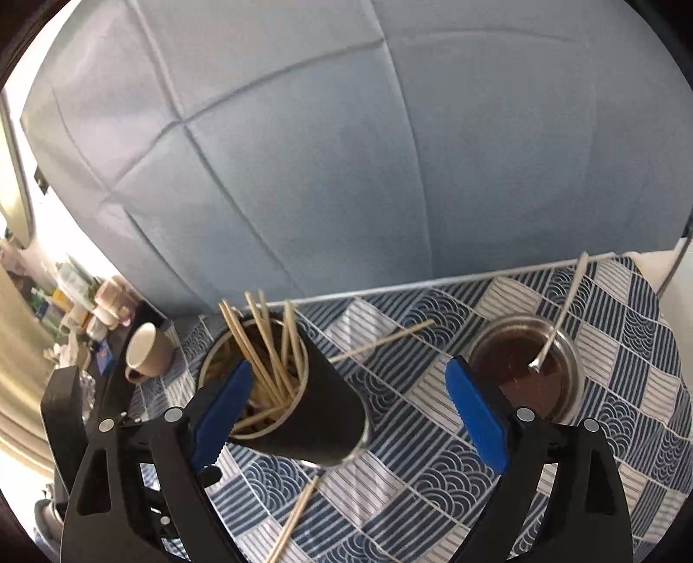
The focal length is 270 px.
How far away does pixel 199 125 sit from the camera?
20.0 centimetres

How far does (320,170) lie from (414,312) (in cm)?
21.8

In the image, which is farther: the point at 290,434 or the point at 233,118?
the point at 233,118

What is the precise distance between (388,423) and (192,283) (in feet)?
1.243

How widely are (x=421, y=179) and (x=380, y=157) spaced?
0.156 ft

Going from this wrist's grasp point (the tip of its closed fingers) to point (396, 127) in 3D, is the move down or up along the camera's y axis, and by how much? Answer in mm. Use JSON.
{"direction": "up", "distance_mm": 179}

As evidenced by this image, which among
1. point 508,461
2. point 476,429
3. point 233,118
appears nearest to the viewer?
point 508,461

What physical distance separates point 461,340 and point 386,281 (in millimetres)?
133

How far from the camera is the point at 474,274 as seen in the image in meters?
0.348

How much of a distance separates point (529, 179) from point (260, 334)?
312 mm

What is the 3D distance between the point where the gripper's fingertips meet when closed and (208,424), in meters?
0.076

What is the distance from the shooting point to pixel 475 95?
166 millimetres

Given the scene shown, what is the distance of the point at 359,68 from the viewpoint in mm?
162

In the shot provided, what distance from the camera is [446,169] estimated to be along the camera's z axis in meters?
0.229

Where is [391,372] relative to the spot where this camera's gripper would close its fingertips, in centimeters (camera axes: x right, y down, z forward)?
(5.4, 6.6, 18.0)

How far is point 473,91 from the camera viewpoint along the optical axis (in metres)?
0.163

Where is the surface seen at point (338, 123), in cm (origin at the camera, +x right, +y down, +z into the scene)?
(-0.7, -14.6, 20.4)

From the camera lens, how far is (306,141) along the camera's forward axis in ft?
0.721

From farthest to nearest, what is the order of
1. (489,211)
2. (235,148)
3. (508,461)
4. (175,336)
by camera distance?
1. (175,336)
2. (489,211)
3. (235,148)
4. (508,461)

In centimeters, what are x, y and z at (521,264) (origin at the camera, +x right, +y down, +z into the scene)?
(25.3, -3.4, 32.2)

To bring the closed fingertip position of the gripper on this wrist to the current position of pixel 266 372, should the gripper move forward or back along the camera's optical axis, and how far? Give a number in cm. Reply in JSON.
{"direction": "forward", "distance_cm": 8.5}

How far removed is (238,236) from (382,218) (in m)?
0.183

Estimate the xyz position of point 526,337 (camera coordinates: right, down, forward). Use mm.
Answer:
(211, 58, 257)

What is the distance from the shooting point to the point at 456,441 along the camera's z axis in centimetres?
23.3

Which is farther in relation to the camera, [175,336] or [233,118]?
[175,336]

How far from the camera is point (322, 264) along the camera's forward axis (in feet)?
1.161

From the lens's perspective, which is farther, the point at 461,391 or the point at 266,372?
the point at 266,372
